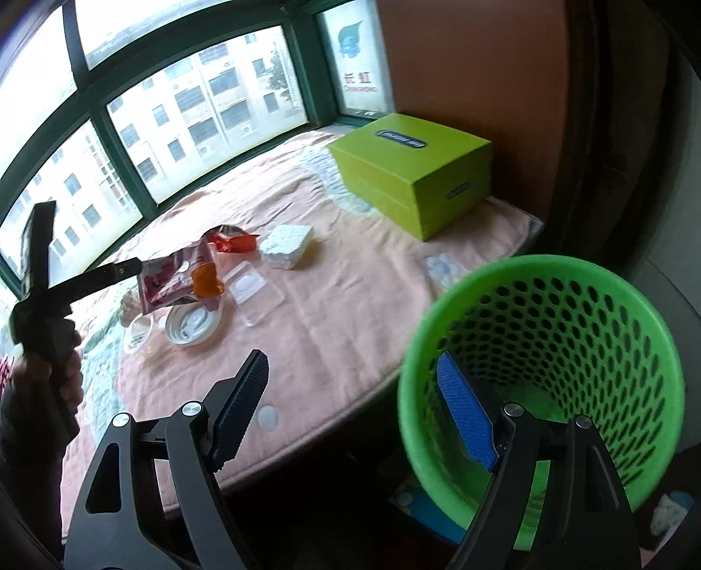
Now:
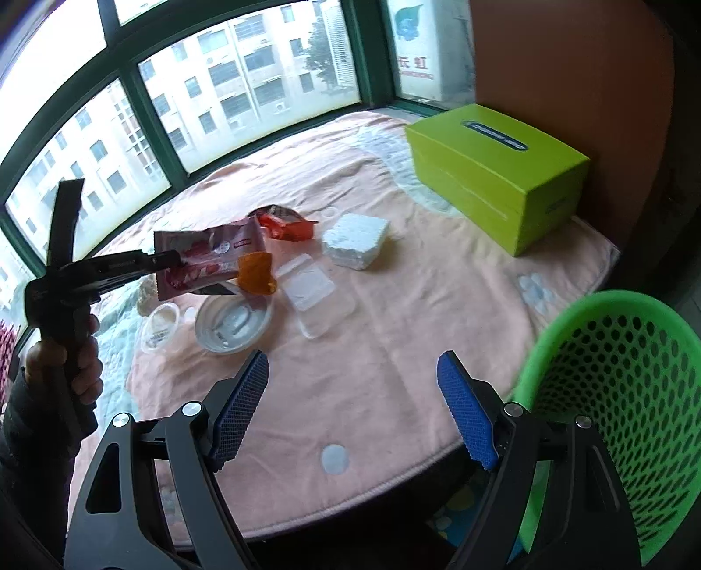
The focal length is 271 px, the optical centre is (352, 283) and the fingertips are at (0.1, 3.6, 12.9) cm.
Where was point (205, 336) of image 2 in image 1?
[174, 335]
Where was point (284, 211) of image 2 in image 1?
[231, 228]
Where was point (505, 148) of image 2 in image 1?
[406, 148]
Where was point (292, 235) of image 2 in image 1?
[237, 248]
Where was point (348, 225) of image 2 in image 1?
[280, 234]
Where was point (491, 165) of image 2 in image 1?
[386, 165]
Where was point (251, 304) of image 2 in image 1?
[207, 306]
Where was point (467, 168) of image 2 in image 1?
[370, 171]
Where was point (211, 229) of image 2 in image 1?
[174, 253]
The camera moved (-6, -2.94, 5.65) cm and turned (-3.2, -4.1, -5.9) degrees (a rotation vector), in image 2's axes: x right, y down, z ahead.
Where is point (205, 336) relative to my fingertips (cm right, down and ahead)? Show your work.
In image 1: (174, 335)
Lens distortion: large, but it has little effect on this depth
Corrected for the turn = (174, 335) rotated by (3.2, 4.1, 5.9) degrees = (198, 301)
Disparity in y = 301 - 336 = -35 px
Pixels from centre = 301 - 283 = 18 px
Depth = (focal length * move down - pixels from centre * move ahead) / disparity = (271 * (-2.94) - 18 * 5.65) / (-35) = (-796.74 - 101.7) / (-35) = -898.44 / (-35) = 25.7 cm
Right of the camera: about -15.9 cm
Down from the camera: about 5.7 cm
Offset = (right, down, depth) - fingertips = (-15.9, 5.7, 25.7) - (0.1, 3.6, 12.9) = (-16.0, 2.1, 12.8) cm
Between the fingers? no
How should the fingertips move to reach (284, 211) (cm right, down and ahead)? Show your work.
In image 1: (231, 228)
Lens distortion: too large to triangulate
Estimated depth: about 31.6 cm
Right of the camera: about -8.4 cm
Down from the camera: about -8.8 cm
Offset = (right, down, depth) - fingertips = (-8.4, -8.8, 31.6) - (0.1, 3.6, 12.9) = (-8.5, -12.4, 18.7) cm
Between the fingers? no
